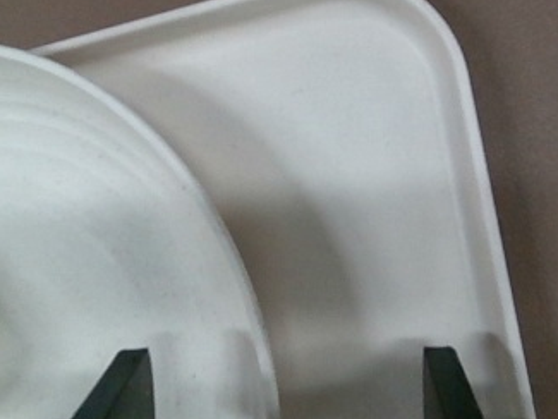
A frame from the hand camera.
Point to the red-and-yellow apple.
There isn't a red-and-yellow apple in this view.

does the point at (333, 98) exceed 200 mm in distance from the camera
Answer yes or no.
No

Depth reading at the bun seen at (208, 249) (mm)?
This image doesn't seem to have a bun in it.

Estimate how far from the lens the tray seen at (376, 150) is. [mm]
Somewhere near 163 mm.

